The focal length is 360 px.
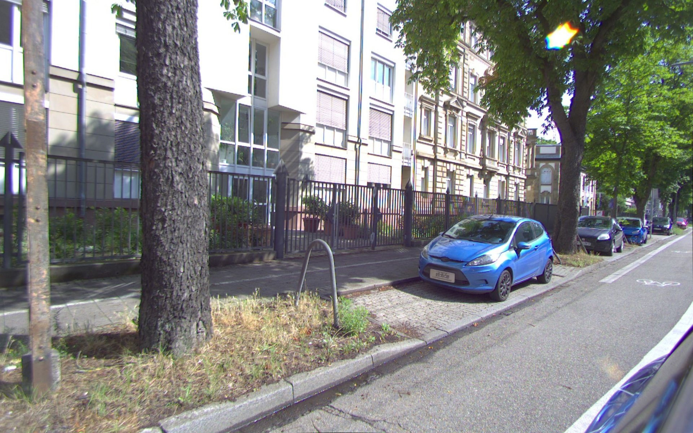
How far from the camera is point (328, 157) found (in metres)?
17.7

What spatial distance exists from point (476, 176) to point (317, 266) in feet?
78.2

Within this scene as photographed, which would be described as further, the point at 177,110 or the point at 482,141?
the point at 482,141

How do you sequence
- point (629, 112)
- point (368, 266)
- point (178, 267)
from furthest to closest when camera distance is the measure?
point (629, 112) → point (368, 266) → point (178, 267)

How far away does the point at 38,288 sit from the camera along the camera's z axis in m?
5.37

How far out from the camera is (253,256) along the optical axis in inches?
326

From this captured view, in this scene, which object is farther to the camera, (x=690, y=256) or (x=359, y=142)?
(x=359, y=142)

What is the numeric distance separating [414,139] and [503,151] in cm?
1424

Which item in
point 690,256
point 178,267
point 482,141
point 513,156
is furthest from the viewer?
point 513,156

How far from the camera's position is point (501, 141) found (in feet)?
104

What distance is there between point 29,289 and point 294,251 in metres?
5.21

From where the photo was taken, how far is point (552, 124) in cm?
1135

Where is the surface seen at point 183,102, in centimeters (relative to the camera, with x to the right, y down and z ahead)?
(-138, -92, 311)

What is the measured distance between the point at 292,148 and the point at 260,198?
8288 millimetres

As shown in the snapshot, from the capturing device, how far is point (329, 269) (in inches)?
305

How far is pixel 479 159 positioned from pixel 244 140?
19.1 meters

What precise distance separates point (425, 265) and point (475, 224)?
2474mm

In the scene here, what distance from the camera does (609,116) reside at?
18613 mm

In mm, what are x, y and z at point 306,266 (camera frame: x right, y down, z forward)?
(-787, 1153, 7992)

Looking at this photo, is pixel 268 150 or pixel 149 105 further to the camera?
pixel 268 150

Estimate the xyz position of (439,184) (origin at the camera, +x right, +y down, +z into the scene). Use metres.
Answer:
(6.71, -1.86, 24.52)

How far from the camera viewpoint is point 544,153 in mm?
44194

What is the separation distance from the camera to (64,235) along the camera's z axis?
626cm
